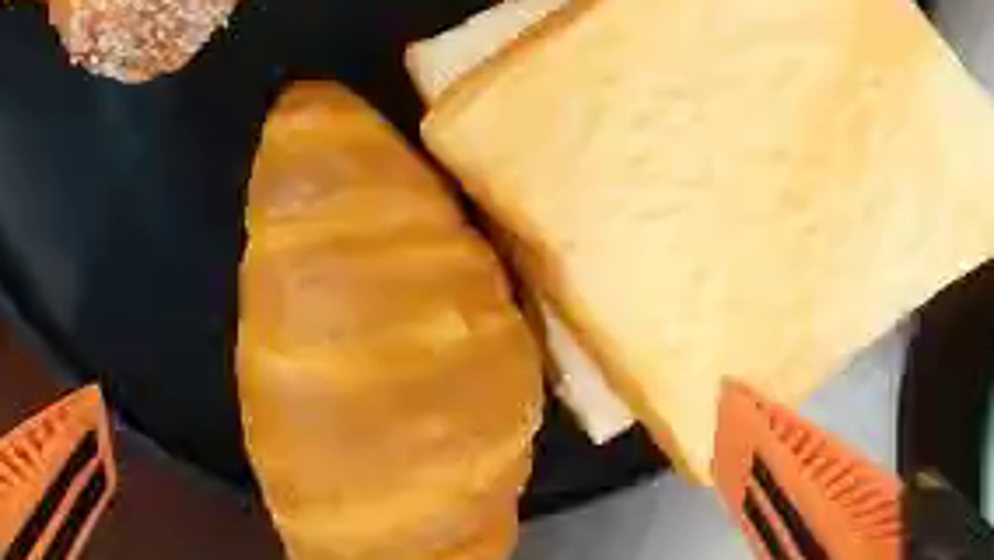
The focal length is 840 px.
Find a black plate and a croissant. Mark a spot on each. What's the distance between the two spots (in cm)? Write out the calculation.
Black plate: pixel (92, 194), depth: about 19.5 cm
Croissant: pixel (390, 355), depth: about 16.5 cm
Gap in the image plane: about 7.7 cm
Depth gap = 19.5 - 16.5 = 3.0 cm
Total distance = sqrt(gap in the image plane^2 + depth gap^2) = sqrt(7.7^2 + 3.0^2) = 8.3 cm
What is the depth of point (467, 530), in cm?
17.2
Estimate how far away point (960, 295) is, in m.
0.25
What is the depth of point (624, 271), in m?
0.18
